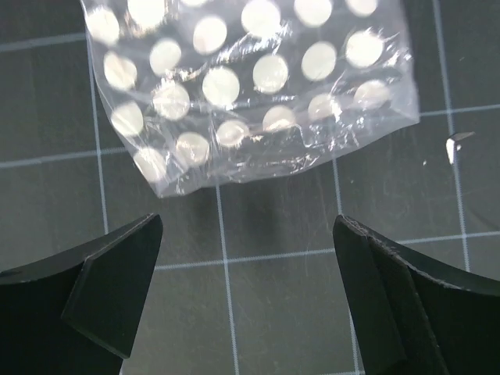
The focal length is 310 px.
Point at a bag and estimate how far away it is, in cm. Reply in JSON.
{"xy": [250, 86], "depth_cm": 25.6}
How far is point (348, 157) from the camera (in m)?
0.265
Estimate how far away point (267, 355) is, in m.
0.265
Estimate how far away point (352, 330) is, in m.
0.262
